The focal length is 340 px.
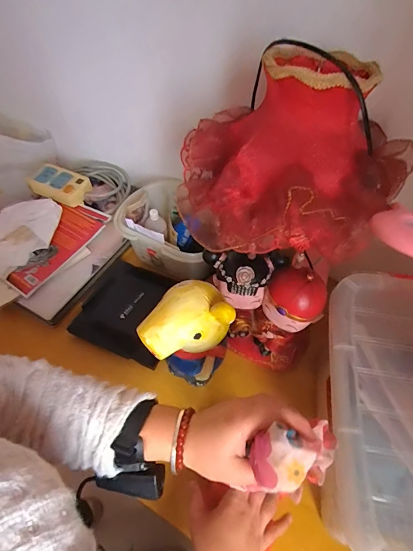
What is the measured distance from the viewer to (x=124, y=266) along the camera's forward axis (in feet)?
2.254

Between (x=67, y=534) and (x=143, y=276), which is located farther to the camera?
(x=143, y=276)

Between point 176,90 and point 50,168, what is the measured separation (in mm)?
390

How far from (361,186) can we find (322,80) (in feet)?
0.365

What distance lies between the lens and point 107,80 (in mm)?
748

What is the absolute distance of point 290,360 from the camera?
54.7 cm

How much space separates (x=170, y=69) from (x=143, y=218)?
381 millimetres

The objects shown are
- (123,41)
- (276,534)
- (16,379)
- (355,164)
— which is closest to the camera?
(16,379)

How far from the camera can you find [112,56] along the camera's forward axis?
0.666 metres

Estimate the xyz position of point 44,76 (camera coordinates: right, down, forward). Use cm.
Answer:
(-31.3, -38.2, 66.4)

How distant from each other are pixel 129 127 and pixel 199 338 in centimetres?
82.0

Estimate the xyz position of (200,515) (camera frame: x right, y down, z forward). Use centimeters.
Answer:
(-0.7, 28.3, 39.3)

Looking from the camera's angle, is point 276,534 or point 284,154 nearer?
point 284,154

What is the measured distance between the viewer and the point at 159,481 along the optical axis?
0.361 meters

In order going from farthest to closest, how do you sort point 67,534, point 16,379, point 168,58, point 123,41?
point 168,58, point 123,41, point 16,379, point 67,534

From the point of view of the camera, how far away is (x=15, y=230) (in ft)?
2.273

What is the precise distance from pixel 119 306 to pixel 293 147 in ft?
1.324

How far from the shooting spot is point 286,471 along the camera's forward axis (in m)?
0.271

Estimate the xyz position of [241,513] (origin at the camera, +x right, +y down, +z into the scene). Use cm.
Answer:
(4.0, 27.2, 38.3)

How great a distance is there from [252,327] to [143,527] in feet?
3.409

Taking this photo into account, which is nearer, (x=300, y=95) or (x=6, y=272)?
(x=300, y=95)

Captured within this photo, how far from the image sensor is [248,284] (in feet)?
1.523

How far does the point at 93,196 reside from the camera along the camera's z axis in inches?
30.94
